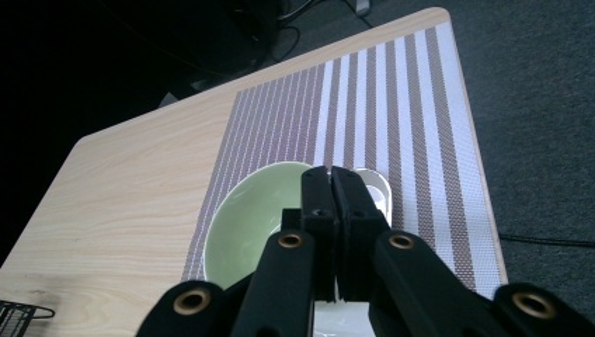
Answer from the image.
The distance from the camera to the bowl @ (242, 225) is 27.0cm.
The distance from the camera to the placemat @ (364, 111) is 33.2cm.
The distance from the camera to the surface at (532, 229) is 77.0cm.
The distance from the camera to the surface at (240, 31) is 163.6cm.
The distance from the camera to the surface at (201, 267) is 33.3cm.
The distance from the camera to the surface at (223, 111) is 47.3cm.
